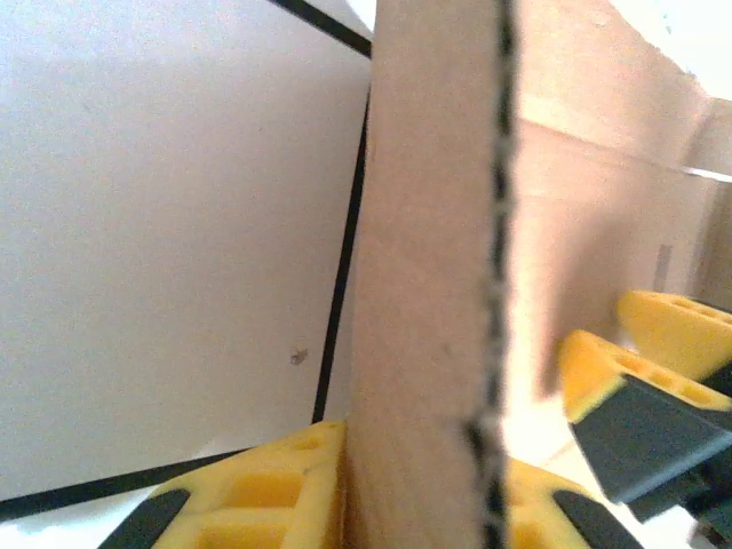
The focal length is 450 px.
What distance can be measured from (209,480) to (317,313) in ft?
0.170

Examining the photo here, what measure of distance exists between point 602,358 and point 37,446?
0.197 m

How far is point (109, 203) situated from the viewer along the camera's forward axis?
77mm

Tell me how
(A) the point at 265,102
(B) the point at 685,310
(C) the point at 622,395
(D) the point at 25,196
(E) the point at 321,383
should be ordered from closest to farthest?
(D) the point at 25,196 → (A) the point at 265,102 → (E) the point at 321,383 → (C) the point at 622,395 → (B) the point at 685,310

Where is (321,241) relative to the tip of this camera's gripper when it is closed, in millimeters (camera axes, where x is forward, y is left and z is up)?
(16, 11, 43)

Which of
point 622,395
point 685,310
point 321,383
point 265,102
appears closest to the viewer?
point 265,102

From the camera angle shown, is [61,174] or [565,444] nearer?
[61,174]

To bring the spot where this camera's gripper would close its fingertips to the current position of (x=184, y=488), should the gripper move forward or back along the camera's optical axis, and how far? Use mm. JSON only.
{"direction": "back", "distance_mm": 29}

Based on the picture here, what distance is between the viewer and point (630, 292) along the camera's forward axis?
10.26 inches

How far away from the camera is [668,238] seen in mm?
311

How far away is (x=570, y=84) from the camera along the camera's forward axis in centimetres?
18.1

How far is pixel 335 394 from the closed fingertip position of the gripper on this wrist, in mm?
30

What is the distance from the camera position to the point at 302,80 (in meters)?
0.098

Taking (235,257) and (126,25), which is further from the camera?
(235,257)

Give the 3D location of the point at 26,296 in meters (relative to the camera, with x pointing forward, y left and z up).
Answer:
(0.071, 0.054, -0.003)

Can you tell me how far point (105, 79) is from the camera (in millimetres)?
73

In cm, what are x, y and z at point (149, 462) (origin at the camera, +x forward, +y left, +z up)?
(9.0, 4.3, -3.7)

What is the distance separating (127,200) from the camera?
0.078 meters

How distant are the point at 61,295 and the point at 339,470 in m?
0.054

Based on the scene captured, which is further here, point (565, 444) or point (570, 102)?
point (565, 444)

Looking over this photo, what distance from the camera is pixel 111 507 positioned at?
0.282 ft

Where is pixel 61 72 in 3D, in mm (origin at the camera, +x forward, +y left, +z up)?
(69, 47, 31)

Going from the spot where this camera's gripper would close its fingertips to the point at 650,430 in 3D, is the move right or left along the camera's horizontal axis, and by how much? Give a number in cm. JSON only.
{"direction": "right", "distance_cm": 10.9}

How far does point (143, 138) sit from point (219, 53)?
22 mm

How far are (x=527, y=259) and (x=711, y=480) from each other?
4.20 inches

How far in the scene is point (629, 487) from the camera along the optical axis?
0.180 m
